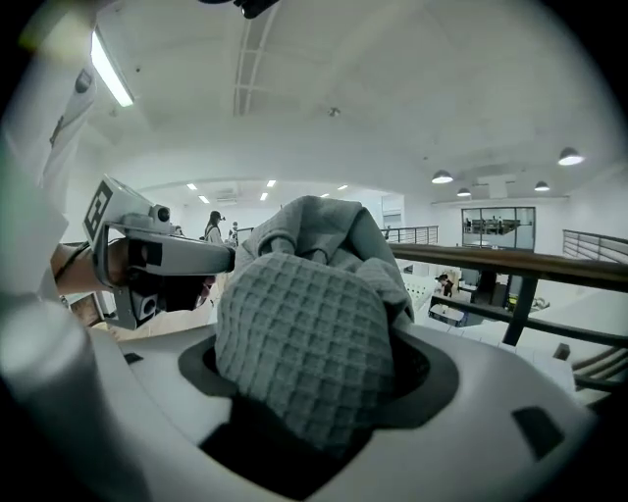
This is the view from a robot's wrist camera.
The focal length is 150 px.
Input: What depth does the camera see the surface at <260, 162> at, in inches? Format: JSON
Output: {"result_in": 93.3}
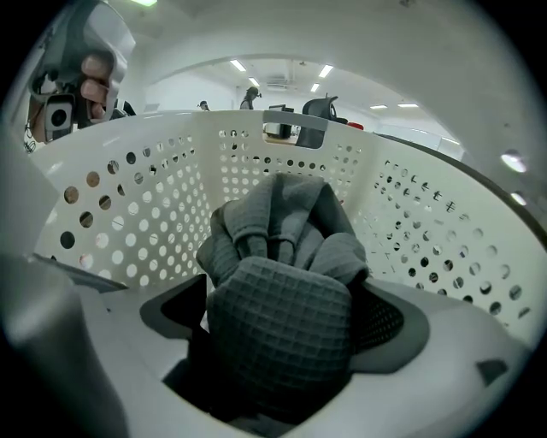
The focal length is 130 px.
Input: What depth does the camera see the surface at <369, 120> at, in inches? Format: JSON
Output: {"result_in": 189.2}
